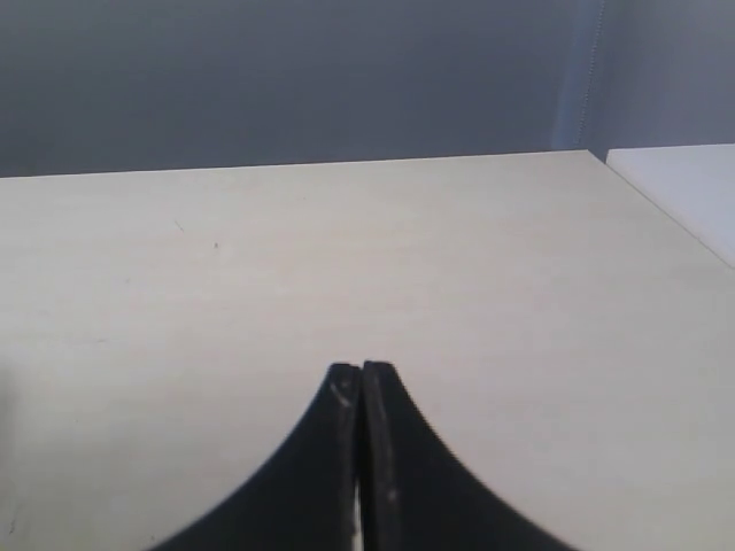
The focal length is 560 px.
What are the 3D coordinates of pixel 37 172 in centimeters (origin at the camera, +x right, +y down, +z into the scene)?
(-51.8, -12.6, 90.0)

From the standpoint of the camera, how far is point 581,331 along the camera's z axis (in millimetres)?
392

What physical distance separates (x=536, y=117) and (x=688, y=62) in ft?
0.71

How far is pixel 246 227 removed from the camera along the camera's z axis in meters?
0.52

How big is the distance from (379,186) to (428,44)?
353 millimetres

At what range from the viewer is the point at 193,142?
881mm

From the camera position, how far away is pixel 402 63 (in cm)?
84.8

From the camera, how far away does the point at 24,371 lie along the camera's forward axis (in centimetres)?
36.2

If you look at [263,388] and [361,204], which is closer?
[263,388]

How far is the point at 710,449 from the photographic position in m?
0.31

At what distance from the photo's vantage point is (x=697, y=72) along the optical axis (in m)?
0.78

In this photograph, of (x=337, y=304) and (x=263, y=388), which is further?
(x=337, y=304)

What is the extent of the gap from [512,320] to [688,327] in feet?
0.39

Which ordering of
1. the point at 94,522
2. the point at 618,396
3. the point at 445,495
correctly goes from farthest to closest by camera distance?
the point at 618,396, the point at 94,522, the point at 445,495

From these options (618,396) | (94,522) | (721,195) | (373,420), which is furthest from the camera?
(721,195)

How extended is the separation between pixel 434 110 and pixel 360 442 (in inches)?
33.42

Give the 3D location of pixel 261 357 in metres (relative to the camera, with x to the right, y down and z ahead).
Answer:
(-0.069, 0.069, 0.372)

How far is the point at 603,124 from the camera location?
90.8 cm

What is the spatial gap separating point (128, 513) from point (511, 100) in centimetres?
79.5

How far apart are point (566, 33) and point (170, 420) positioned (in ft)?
2.57

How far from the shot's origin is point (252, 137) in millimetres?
889

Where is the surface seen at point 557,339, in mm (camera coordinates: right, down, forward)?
(129, 58, 384)
